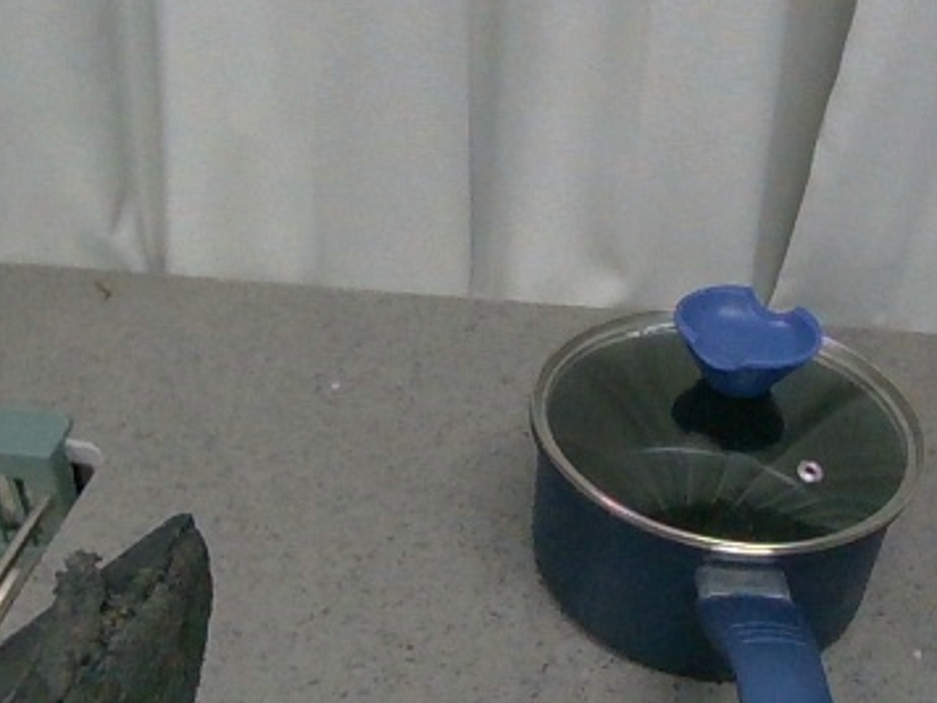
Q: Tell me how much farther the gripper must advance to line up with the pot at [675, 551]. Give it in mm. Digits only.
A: 235
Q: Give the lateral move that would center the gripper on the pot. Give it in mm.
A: 41 right
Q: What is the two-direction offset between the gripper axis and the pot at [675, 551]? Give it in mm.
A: 41 right; 198 down
